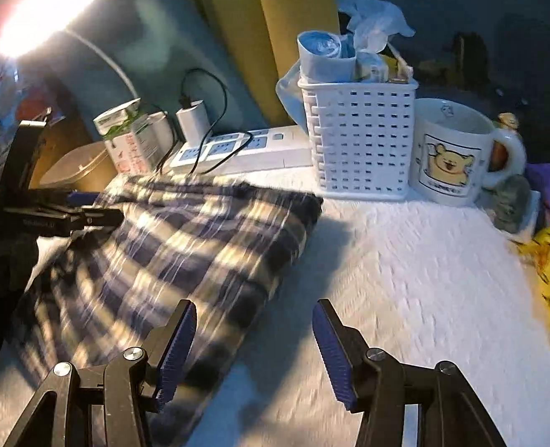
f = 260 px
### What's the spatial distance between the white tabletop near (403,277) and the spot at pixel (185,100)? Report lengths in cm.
31.7 cm

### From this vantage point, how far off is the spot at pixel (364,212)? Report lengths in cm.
22.1 cm

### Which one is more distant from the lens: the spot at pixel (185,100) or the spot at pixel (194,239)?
the spot at pixel (185,100)

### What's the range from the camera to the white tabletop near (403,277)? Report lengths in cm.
16.9 cm

